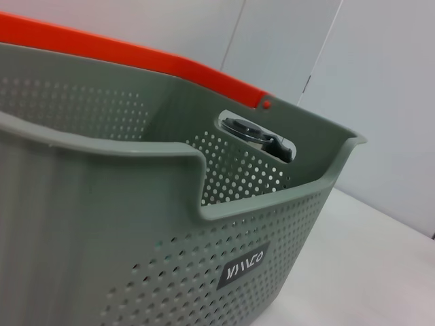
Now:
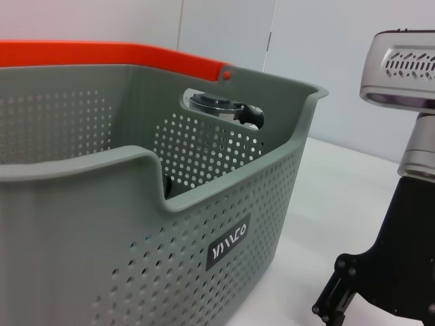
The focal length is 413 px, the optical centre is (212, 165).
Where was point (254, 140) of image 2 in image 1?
[280, 173]
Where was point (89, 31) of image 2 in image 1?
[142, 37]
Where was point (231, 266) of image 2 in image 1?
[240, 292]
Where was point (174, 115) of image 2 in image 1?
[206, 133]
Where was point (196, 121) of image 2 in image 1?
[226, 143]
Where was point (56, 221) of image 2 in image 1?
[98, 200]
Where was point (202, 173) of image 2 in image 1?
[221, 195]
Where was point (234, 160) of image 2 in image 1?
[257, 189]
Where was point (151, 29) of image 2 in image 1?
[200, 48]
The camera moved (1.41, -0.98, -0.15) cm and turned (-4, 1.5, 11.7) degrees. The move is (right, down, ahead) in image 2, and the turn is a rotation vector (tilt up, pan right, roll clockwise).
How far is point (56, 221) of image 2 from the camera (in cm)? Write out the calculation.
Match in image 1: (98, 200)
Lens distortion: small
With the camera's turn undone = (98, 200) rotated by (4, -1.5, -11.7) degrees = (94, 195)
Parallax in x = 94 - 56 = 38 px
Pixels from centre = 94 - 212 = -118 px
Depth = (focal length * move right - pixels from centre * move ahead) / parallax = (413 * 1.41 - (-118) * (-0.15)) / 38 = (582.33 - 17.7) / 38 = 564.63 / 38 = 14.9 cm
